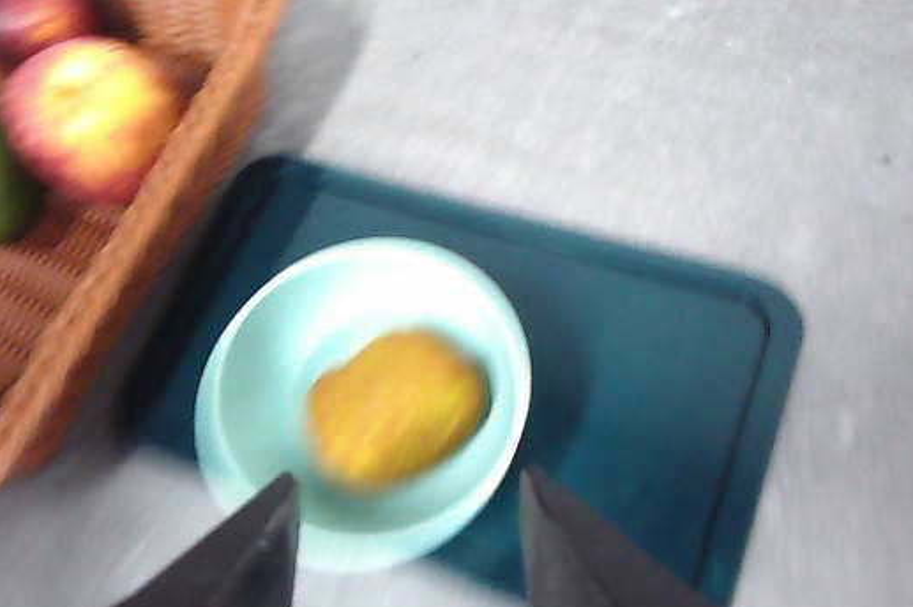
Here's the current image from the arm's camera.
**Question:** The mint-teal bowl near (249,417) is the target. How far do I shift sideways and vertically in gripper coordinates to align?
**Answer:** Left: 2.4 in / down: 3.2 in.

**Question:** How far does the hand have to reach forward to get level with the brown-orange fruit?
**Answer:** Approx. 6.2 in.

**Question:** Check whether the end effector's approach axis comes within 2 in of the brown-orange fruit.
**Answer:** No.

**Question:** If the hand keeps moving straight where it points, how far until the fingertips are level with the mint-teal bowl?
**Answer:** Approx. 6.7 in.

